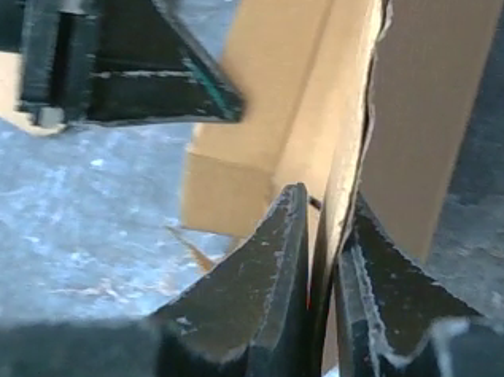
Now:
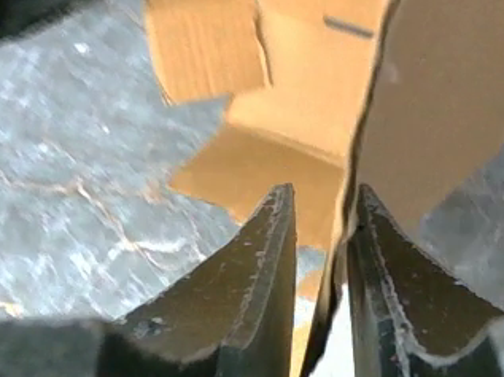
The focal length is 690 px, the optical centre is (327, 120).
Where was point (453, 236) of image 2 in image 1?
hidden
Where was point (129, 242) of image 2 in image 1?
hidden
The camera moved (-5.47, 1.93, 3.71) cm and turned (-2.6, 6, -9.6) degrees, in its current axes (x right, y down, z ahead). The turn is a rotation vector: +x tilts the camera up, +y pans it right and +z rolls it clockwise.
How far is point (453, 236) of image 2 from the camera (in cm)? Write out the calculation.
In image 1: hidden, so can't triangulate
Depth by eye ≈ 26.4 cm
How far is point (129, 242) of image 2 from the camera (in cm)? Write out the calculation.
In image 1: hidden, so can't triangulate
Depth by eye ≈ 31.7 cm
